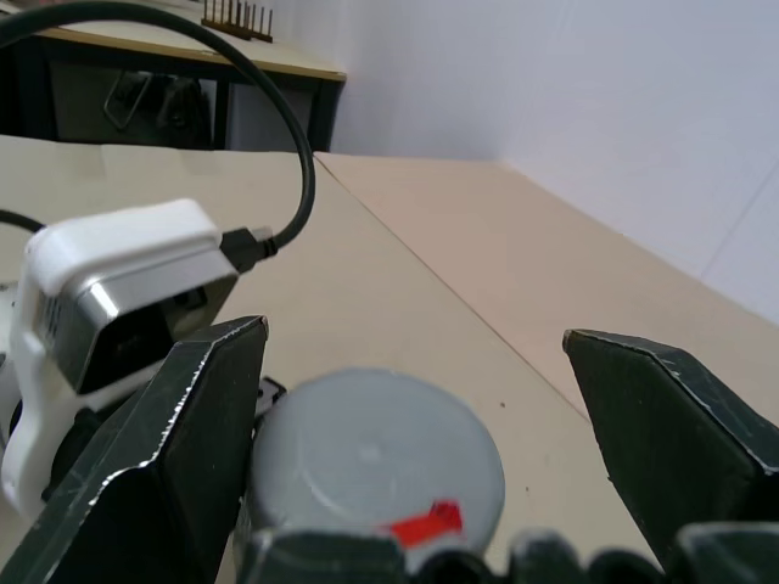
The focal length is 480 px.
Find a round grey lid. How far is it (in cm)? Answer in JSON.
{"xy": [363, 447], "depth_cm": 8.5}
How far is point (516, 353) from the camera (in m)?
0.399
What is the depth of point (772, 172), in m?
0.558
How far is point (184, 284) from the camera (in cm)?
12.4
